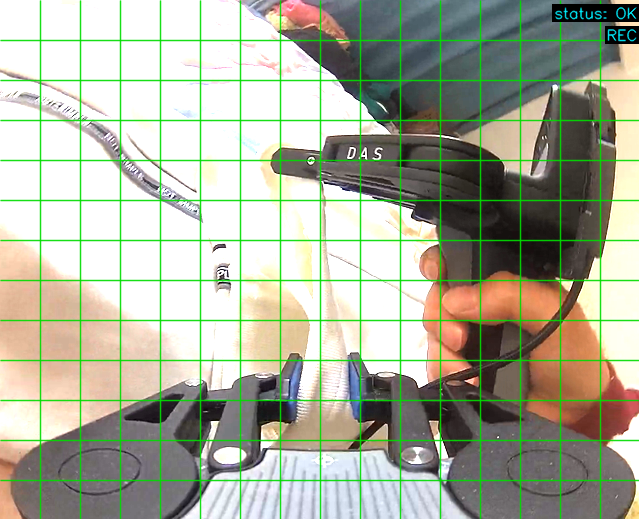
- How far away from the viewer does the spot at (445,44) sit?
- 56.4 inches
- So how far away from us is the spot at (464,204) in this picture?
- 4.6 inches
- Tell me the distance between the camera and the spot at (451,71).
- 63.1 inches
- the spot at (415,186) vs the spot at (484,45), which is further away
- The spot at (484,45)
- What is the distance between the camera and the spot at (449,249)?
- 5.9 inches
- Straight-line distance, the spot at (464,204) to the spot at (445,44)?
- 75.4 inches
